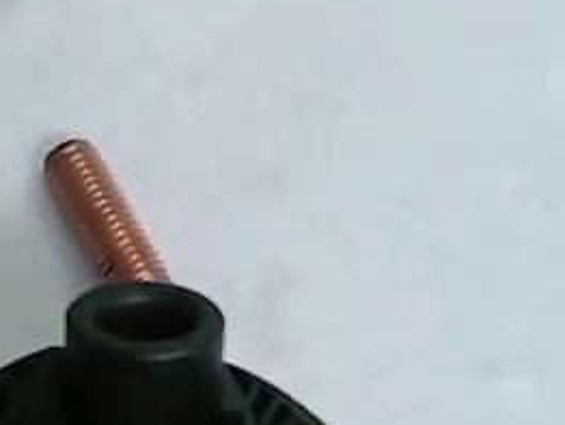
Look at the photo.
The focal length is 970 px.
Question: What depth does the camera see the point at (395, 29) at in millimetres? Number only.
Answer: 176

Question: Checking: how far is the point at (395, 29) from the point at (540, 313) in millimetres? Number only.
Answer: 55

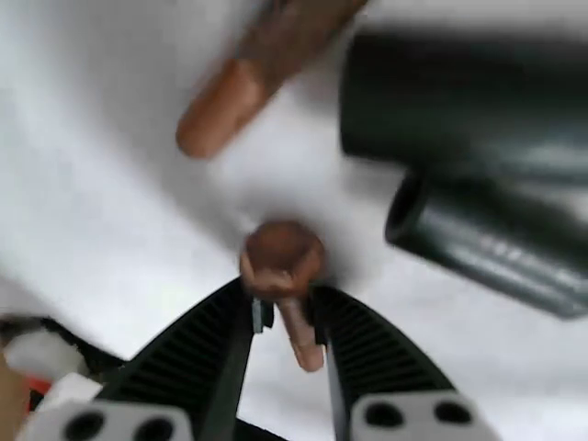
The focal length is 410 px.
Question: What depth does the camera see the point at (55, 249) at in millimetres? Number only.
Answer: 171

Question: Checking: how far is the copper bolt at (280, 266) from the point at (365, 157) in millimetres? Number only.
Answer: 40

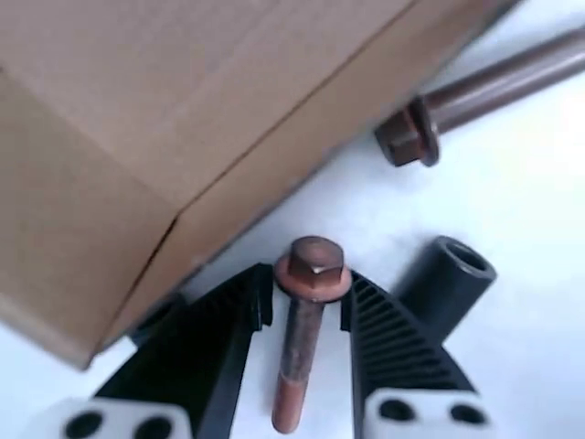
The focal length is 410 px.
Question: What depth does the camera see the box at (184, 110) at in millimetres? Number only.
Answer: 112

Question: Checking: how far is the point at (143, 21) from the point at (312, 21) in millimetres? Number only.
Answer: 41

